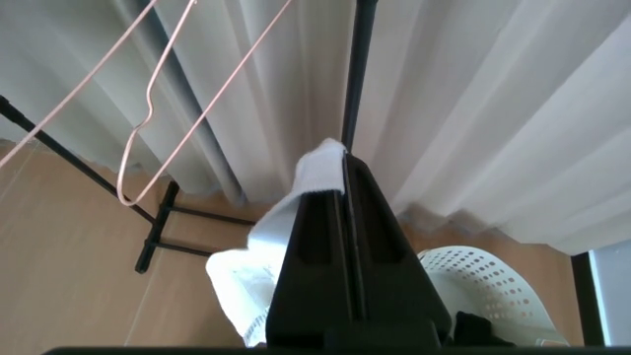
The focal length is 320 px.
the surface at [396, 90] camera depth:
75.4 centimeters.
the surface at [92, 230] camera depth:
137.6 centimeters.
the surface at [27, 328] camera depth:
119.4 centimeters.
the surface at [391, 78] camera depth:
71.3 centimeters.
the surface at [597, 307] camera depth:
116.7 centimeters.
